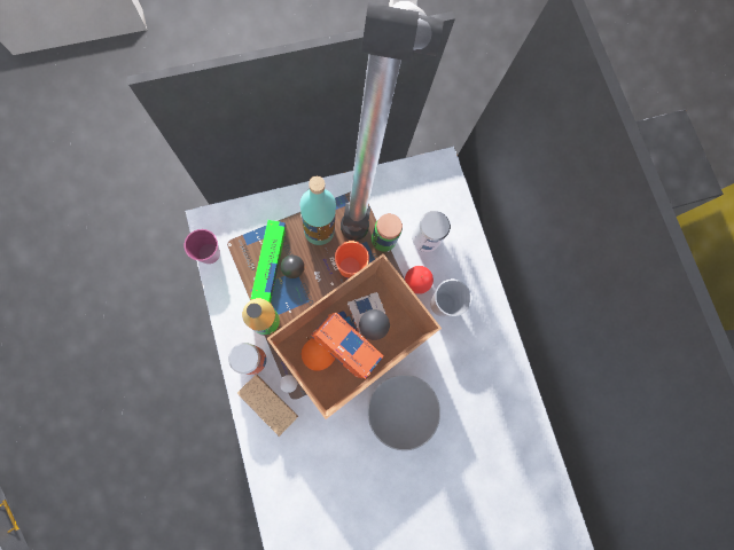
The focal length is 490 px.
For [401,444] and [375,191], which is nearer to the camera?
[401,444]

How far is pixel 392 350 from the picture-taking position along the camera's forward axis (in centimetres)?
117.0

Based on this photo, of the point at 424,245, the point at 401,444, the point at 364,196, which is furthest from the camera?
the point at 424,245

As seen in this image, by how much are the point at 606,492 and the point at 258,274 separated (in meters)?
0.920

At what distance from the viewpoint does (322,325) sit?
3.374 ft

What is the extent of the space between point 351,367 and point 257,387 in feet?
0.781

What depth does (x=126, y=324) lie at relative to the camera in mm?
2006

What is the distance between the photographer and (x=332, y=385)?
3.745 ft

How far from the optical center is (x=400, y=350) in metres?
1.172

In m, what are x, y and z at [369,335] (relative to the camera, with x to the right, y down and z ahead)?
(0.006, 0.127, 1.033)

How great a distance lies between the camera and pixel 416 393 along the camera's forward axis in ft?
3.749

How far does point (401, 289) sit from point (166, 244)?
1.381 meters

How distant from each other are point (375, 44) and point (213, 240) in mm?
726

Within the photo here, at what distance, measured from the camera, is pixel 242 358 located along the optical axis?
102.4 centimetres

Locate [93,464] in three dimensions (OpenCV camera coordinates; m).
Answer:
(-1.056, 0.733, 1.888)

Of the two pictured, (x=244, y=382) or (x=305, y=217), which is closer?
(x=305, y=217)

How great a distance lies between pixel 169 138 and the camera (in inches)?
49.23
